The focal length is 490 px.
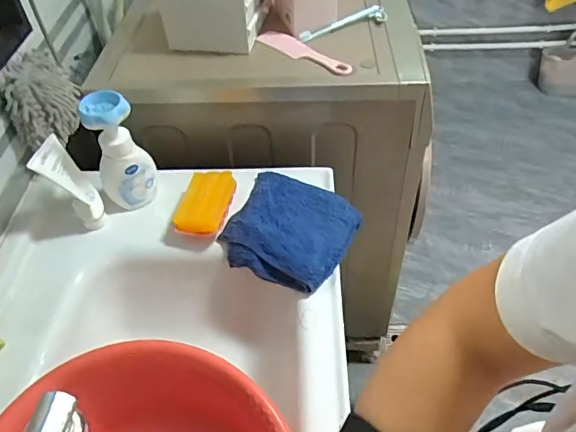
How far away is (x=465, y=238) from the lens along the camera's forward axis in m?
1.822

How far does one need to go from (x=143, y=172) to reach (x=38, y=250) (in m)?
0.197

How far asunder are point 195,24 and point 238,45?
0.270 ft

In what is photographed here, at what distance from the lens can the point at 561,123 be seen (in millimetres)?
2128

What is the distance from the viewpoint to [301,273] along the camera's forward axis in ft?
2.221

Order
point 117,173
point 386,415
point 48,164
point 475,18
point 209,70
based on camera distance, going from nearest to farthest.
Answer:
1. point 386,415
2. point 48,164
3. point 117,173
4. point 209,70
5. point 475,18

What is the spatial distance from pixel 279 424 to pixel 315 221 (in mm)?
311

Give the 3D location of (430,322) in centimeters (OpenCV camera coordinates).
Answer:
(9.7, 7.3, 33.1)

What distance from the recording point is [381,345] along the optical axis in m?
1.456

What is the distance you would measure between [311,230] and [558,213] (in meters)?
1.479

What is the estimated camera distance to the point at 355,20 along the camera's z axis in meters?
0.915

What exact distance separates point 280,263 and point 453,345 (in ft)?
1.277

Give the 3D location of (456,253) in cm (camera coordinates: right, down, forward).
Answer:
(62.3, 13.7, 179.0)

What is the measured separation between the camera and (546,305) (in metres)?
0.267

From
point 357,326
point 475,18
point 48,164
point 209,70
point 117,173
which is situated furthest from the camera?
point 475,18

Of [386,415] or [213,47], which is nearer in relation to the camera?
[386,415]

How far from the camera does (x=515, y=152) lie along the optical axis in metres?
2.067

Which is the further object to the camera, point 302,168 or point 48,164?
point 302,168

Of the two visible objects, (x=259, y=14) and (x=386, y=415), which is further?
(x=259, y=14)

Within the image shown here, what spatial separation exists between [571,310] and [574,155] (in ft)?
6.750

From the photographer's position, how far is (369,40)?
3.011 ft

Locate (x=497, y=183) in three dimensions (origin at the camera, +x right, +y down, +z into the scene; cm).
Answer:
(84.9, -13.2, 196.6)

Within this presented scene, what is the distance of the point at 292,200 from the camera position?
758mm
